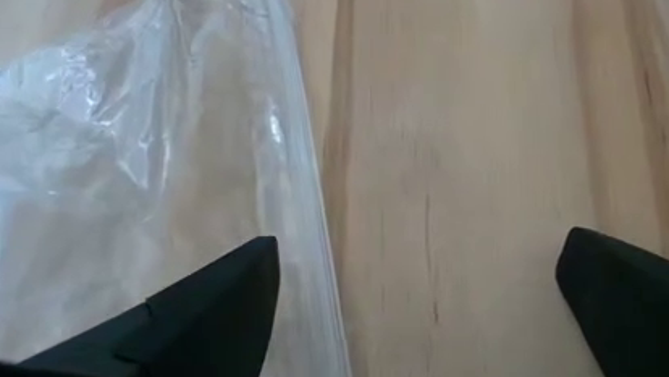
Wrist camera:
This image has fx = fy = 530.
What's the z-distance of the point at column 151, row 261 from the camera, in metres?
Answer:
About 0.135m.
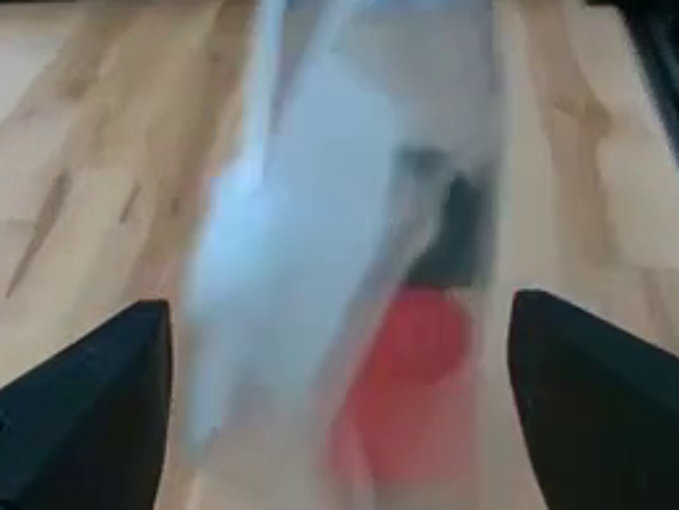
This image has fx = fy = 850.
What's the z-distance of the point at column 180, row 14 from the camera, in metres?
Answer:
About 0.602m.
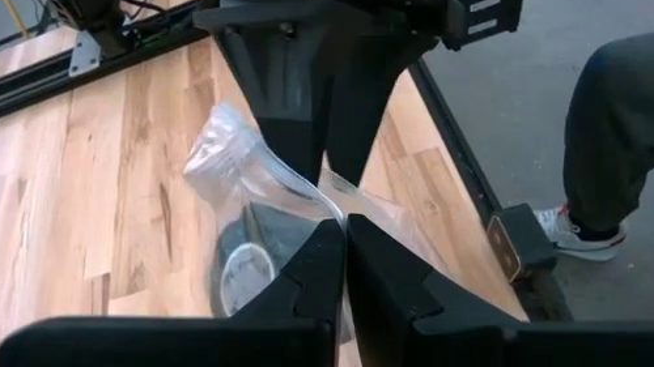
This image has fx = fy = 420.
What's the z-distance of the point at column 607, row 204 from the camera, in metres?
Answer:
About 0.895m.
